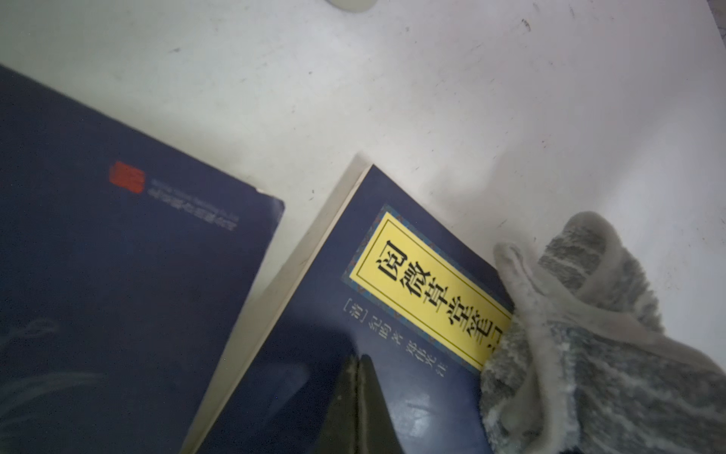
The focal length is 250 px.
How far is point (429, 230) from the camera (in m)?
0.116
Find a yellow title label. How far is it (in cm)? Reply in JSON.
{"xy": [427, 291], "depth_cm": 11.3}
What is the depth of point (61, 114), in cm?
7.0
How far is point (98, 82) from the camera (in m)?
0.076
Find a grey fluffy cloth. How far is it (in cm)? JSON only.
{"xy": [589, 354], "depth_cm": 9.7}
